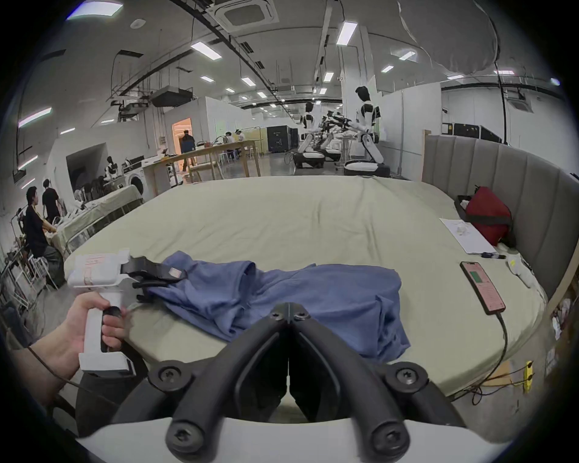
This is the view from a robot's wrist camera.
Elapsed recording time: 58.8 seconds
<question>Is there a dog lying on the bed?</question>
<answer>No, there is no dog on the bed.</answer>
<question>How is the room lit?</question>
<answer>The room is lit by bright white ceiling lights.</answer>
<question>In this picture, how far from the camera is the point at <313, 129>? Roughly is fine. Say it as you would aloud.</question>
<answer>Three thousand two hundred sixty millimetres</answer>
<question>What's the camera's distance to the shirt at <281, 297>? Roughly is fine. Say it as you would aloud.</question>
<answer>Two hundred fifty-three millimetres</answer>
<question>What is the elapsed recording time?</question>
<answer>The elapsed recording time is 58.8 seconds.</answer>
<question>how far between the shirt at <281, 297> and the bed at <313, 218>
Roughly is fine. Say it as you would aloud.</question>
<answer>Three hundred twenty-four millimetres</answer>
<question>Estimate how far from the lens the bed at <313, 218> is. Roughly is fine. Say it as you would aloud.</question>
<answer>Five hundred thirty-two millimetres</answer>
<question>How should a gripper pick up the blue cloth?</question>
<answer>Pinch an edge and lift gently.</answer>
